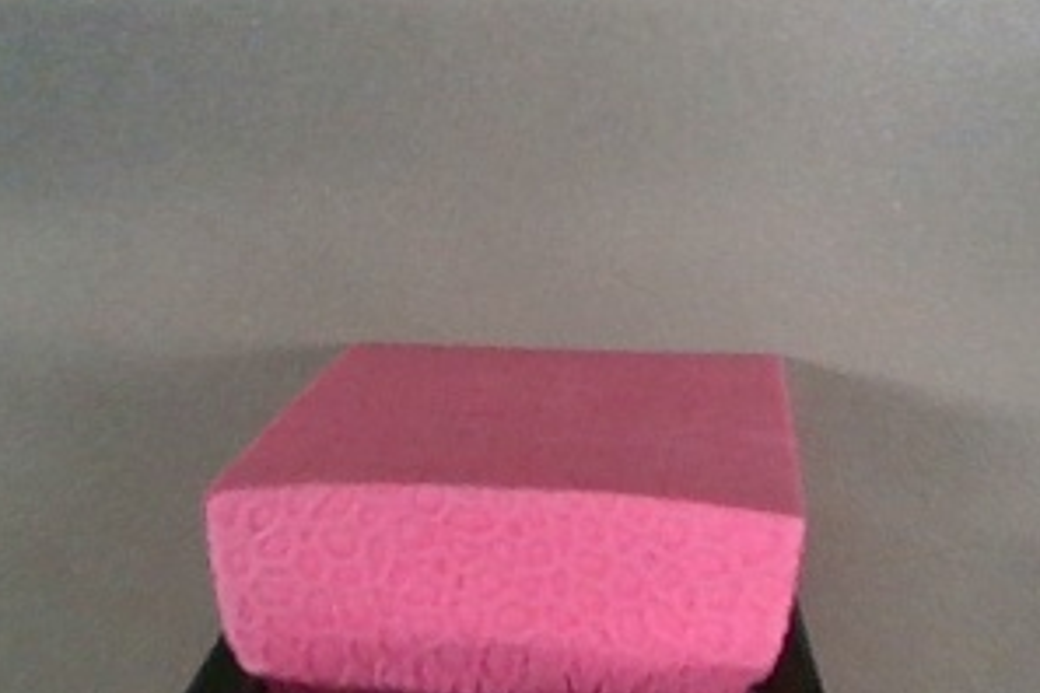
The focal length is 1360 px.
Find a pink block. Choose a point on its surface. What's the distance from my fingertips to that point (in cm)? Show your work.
Where the fingertips would meet: pixel (517, 656), depth ≈ 16.4 cm
Pink block: pixel (502, 561), depth ≈ 12.9 cm
Forward = object depth − fingertip depth = 12.9 − 16.4 = -3.5 cm
Right of the fingertips ≈ 0.1 cm
Down from the fingertips ≈ -2.2 cm
Total distance = √(forward² + right² + down²) = √((-3.5)² + 0.1² + (-2.2)²) = 4.1 cm
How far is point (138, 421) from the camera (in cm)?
19.5
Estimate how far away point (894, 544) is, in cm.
19.0
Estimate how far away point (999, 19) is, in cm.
17.7
